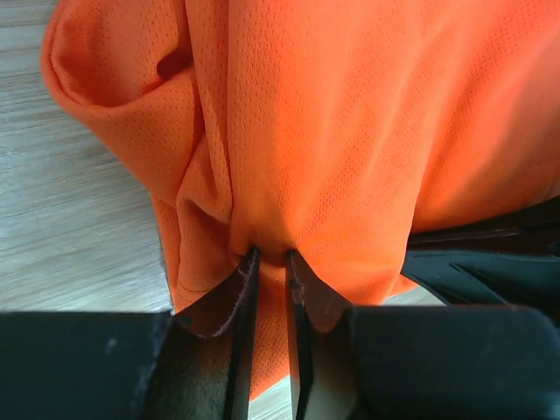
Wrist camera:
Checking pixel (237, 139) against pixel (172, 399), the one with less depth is pixel (172, 399).
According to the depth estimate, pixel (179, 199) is 115 mm from the camera.
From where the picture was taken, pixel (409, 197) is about 156 mm away.
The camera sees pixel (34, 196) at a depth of 100 mm.
